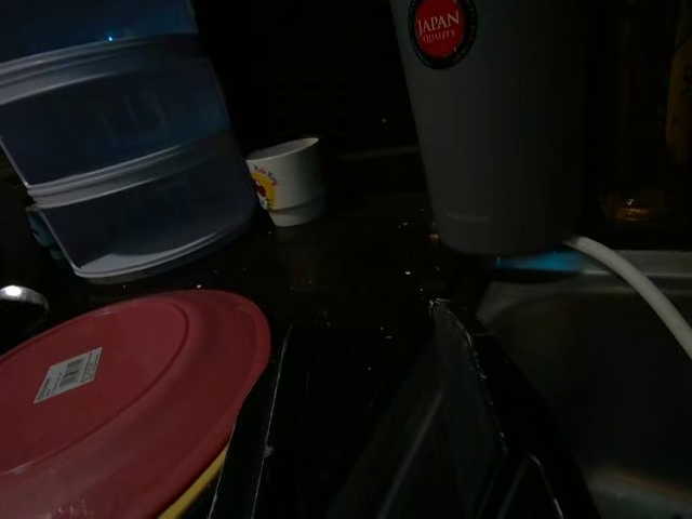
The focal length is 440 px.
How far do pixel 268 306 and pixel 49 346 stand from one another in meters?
0.146

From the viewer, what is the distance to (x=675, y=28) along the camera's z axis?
0.845ft

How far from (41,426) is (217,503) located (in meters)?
0.200

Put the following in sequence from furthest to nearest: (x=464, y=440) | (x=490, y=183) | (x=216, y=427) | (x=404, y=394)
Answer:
(x=490, y=183) → (x=404, y=394) → (x=216, y=427) → (x=464, y=440)

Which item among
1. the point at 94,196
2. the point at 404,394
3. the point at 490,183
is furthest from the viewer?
the point at 94,196

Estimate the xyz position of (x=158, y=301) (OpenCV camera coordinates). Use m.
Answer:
(-0.127, 0.033, 0.297)

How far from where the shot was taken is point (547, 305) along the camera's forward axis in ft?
1.025

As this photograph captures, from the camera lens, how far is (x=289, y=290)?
35.5 centimetres

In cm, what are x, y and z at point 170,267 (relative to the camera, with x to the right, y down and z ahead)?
(-18.4, 1.5, 46.2)

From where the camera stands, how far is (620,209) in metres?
0.320

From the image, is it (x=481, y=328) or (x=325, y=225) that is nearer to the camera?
(x=481, y=328)

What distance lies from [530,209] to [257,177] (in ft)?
0.952

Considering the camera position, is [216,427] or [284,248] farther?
[284,248]

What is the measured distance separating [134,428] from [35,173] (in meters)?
0.390

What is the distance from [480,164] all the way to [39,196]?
439 millimetres

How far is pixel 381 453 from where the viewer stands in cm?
21.5

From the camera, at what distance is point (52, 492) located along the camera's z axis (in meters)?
0.170

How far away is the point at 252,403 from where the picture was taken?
7.5 centimetres

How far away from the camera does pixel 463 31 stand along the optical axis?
25.1 centimetres

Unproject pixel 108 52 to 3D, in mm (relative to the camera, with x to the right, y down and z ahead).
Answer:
(-214, -183, 396)

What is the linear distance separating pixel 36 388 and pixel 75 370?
20 millimetres

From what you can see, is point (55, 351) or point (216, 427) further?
point (55, 351)

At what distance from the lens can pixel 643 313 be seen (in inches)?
11.28
